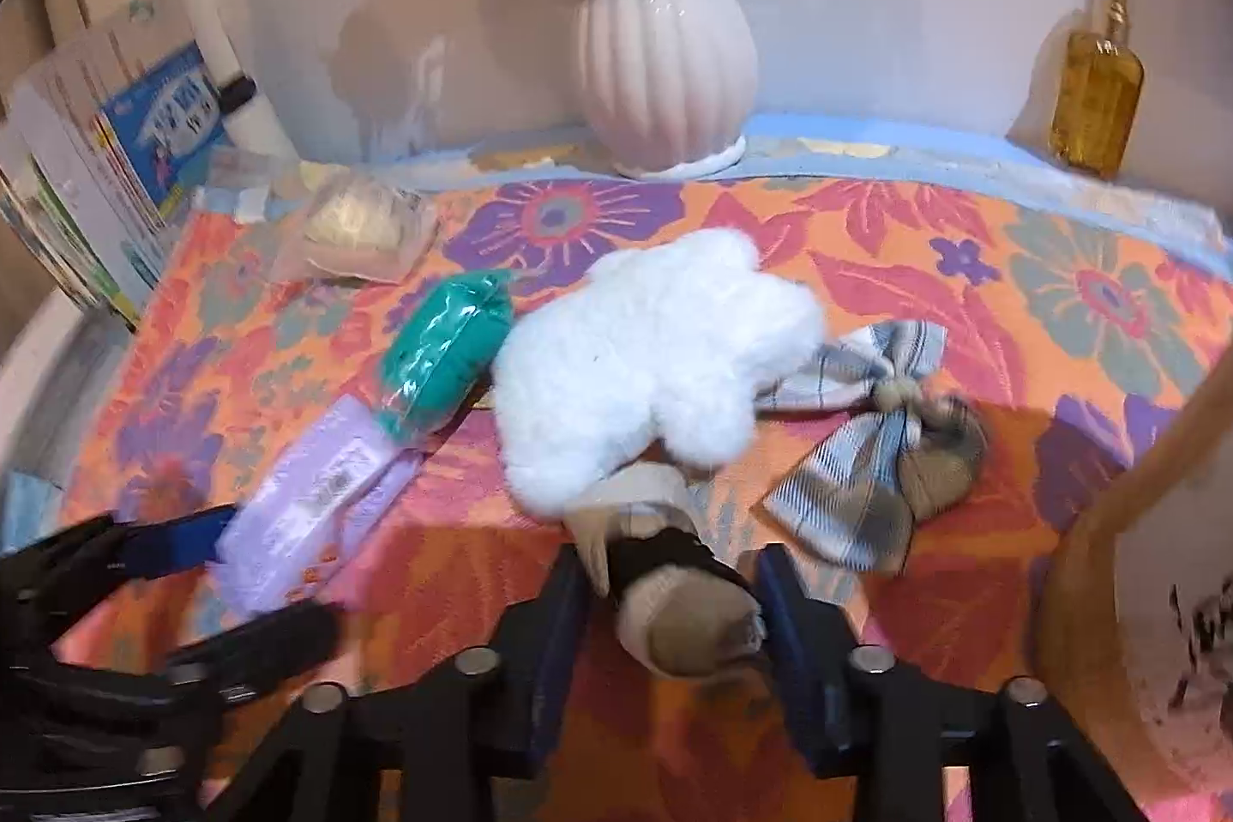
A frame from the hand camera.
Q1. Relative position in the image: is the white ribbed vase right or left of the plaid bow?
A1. left

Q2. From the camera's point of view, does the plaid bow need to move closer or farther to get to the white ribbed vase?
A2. farther

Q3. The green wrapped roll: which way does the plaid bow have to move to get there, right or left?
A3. left

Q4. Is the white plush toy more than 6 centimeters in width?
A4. yes

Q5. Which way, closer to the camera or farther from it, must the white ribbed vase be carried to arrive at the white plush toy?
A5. closer

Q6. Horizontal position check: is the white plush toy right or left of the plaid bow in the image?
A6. left

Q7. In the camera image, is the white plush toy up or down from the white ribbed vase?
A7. down

